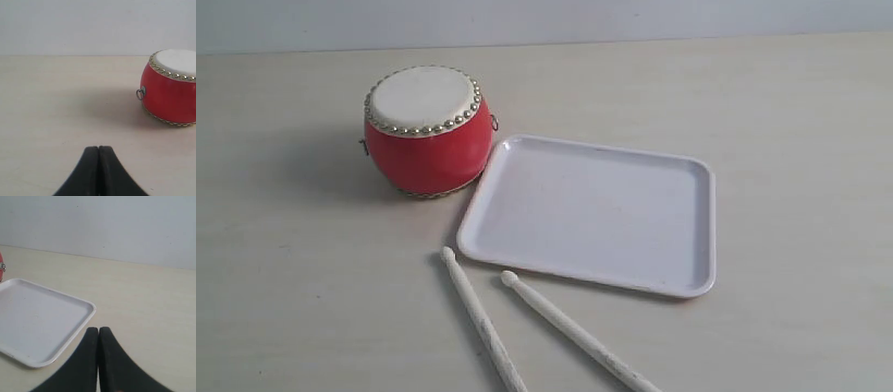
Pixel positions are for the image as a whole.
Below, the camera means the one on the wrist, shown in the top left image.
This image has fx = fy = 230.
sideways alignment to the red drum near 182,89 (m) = 0.14 right
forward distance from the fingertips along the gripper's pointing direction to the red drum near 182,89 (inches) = 10
